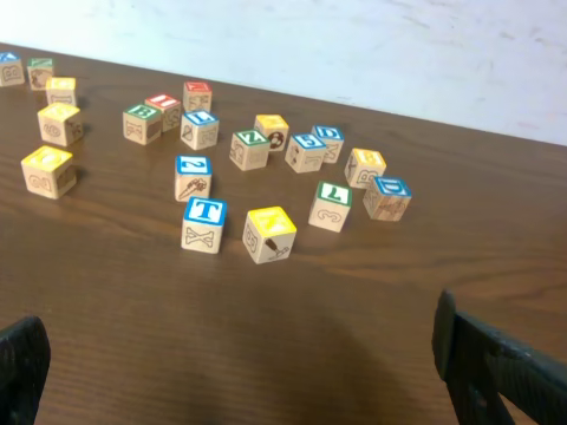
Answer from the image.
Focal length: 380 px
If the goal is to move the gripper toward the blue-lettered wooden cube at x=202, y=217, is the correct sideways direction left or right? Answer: left
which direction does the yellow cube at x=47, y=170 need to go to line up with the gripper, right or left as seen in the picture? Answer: right
